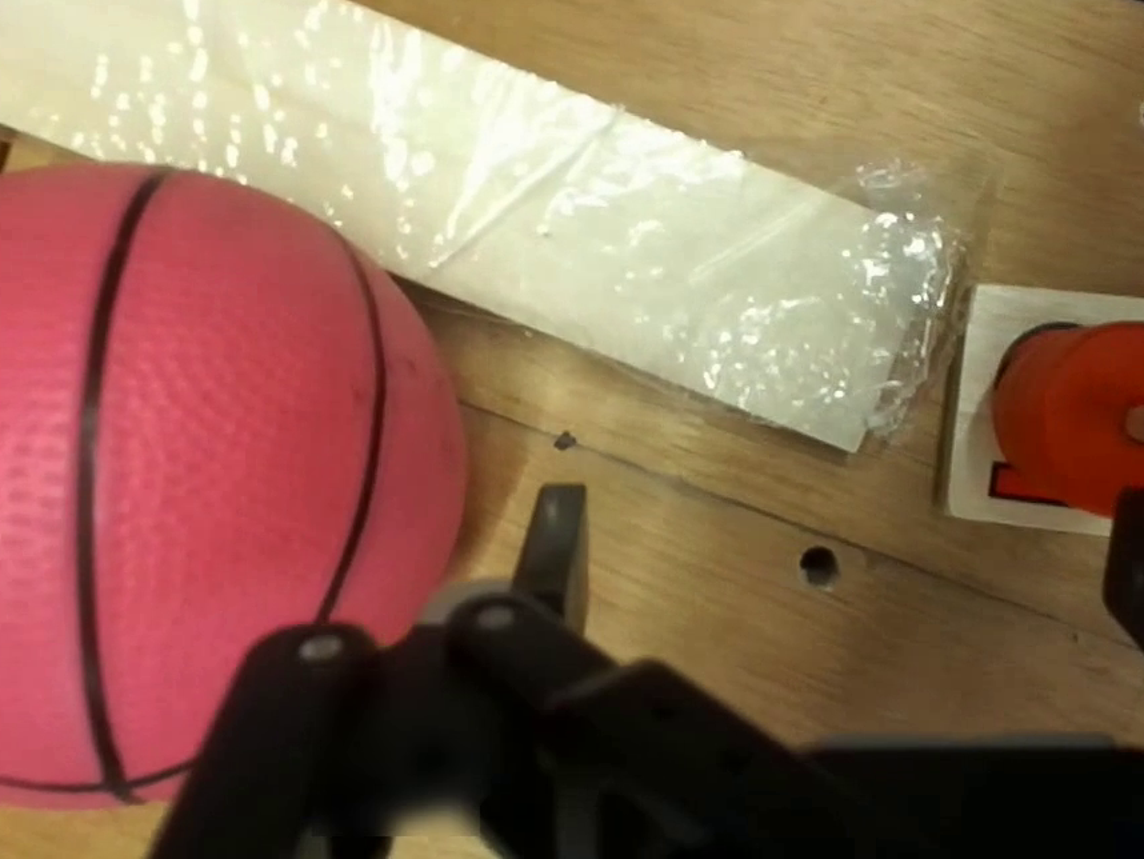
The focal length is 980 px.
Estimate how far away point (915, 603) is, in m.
0.233
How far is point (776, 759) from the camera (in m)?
0.086
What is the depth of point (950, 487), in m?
0.221
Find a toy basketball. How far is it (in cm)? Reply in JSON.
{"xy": [138, 474], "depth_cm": 13.8}
